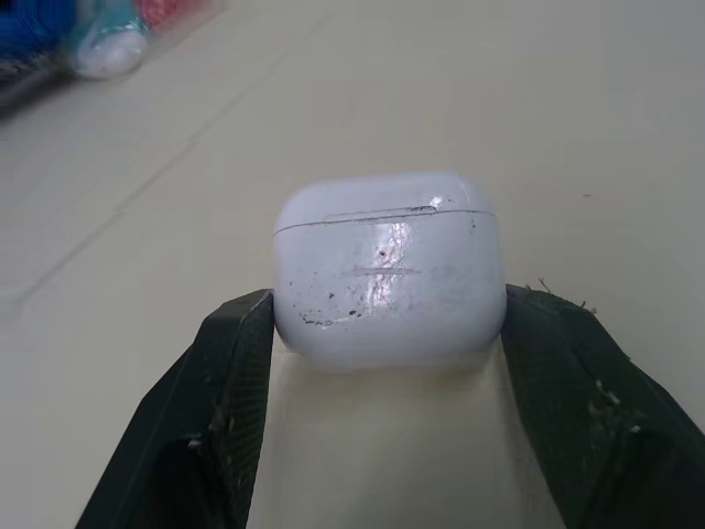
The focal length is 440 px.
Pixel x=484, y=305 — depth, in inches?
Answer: Pixel x=484, y=305 sits about 3.4 in away.
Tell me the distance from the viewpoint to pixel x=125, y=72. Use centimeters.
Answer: Roughly 34.3 cm.
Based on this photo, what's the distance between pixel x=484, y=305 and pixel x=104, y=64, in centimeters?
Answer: The distance is about 42.1 cm.
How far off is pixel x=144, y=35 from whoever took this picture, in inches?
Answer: Roughly 14.6 in.
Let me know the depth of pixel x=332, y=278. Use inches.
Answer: I'd estimate 3.6 in.
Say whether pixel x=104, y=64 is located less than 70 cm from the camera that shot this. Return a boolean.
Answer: true
